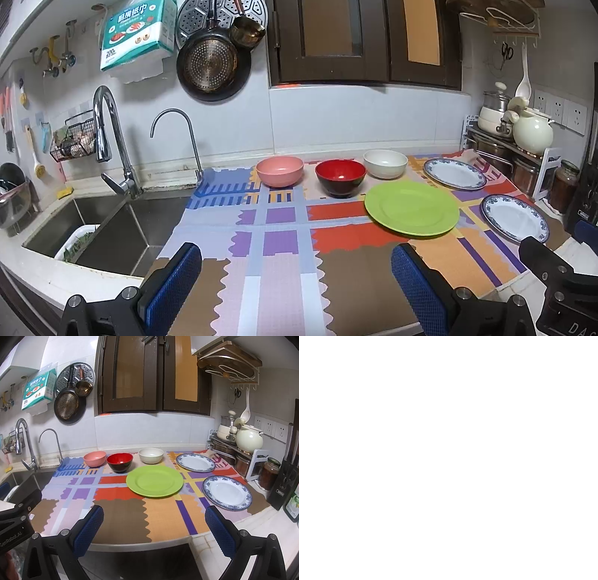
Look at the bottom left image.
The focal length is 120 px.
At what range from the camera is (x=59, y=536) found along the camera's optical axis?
5.3cm

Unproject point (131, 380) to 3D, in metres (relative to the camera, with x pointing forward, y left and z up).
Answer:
(0.642, 0.113, 0.469)

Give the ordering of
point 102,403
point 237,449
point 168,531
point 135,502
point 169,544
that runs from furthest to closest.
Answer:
point 102,403 → point 237,449 → point 135,502 → point 168,531 → point 169,544

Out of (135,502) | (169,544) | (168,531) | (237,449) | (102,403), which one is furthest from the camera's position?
(102,403)

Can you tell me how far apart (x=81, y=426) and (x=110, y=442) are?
21.8cm

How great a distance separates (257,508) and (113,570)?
575mm

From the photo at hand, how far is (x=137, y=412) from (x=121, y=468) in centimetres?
35.3

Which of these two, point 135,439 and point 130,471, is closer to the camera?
point 130,471

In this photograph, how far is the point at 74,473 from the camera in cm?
54.2

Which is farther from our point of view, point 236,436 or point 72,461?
point 72,461

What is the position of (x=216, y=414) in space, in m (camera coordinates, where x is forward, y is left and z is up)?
(0.717, -0.453, 0.307)

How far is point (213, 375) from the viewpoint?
0.64m

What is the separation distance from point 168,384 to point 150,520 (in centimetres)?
74.1

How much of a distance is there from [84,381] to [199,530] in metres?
0.81

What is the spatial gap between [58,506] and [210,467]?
27.30 inches

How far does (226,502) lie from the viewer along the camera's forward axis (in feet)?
1.16

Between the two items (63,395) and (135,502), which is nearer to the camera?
(135,502)

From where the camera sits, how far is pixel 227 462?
629mm

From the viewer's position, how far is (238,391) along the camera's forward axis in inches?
20.21

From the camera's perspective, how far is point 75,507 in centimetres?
33.3

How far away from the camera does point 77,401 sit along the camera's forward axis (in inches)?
21.46

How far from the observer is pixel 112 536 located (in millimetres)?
254

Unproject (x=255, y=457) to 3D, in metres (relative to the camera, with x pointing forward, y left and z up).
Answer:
(0.396, -0.462, 0.016)
